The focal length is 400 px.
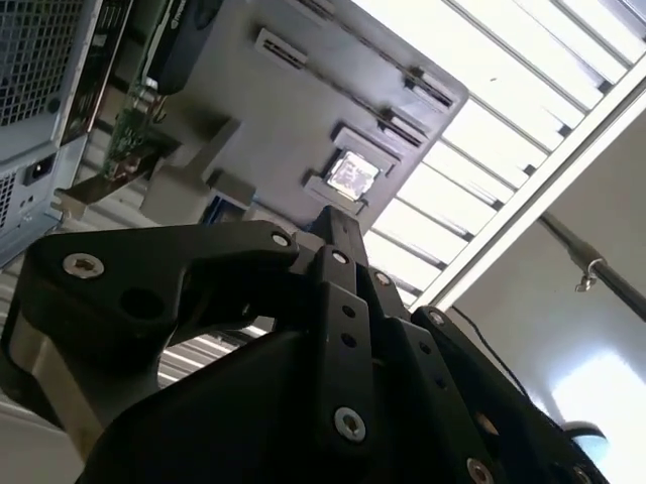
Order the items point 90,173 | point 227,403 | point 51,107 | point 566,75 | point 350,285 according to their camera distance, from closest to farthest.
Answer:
point 227,403 < point 350,285 < point 51,107 < point 566,75 < point 90,173

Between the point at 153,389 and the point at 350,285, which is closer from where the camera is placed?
the point at 153,389

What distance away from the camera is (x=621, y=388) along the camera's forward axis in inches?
57.43

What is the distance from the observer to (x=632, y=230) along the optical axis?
0.939 metres

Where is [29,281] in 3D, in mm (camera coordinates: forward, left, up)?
(67, 50, -7)

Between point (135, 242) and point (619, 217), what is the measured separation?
3.661ft

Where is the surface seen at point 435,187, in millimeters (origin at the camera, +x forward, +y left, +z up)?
(357, -101, 49)

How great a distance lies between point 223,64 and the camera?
0.296m

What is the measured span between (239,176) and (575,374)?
1.457 metres

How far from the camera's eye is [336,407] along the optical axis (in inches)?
2.50

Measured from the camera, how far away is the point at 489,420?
0.286 ft

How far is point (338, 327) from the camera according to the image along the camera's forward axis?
0.083 metres

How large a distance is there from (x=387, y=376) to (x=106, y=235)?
67 millimetres

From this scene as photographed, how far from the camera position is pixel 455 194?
0.361 meters

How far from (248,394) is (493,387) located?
58 millimetres

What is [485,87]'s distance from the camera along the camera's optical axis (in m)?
0.314

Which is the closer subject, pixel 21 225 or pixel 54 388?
pixel 54 388

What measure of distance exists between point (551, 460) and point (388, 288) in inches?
2.25

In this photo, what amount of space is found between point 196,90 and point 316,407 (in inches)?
11.74

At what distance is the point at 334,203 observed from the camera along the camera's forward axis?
1.131 feet

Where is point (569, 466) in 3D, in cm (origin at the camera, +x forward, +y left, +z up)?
(7.7, -4.8, -4.4)

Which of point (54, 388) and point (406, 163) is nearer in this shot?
point (54, 388)

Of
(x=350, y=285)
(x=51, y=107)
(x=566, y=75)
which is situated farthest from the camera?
(x=566, y=75)
